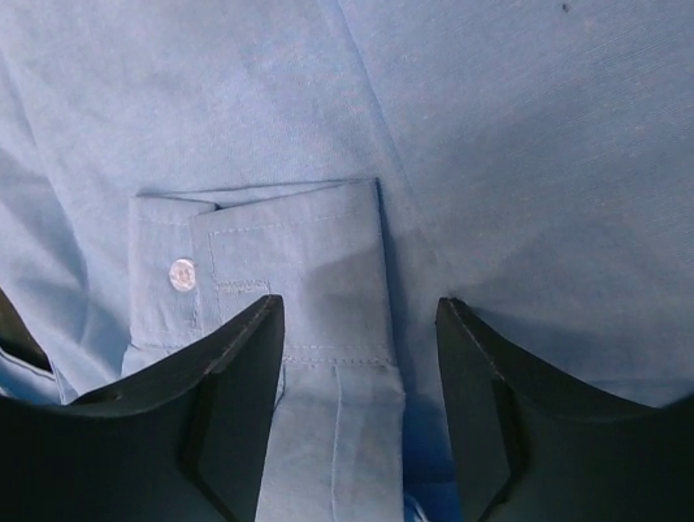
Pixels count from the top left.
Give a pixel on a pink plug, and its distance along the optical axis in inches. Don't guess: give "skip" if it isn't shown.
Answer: skip
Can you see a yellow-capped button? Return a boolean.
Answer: false
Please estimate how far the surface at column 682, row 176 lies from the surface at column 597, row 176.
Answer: approximately 0.6 inches
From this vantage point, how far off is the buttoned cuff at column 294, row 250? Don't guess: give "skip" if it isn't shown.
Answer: approximately 6.4 inches
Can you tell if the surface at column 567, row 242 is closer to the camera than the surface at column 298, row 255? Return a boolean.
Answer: true
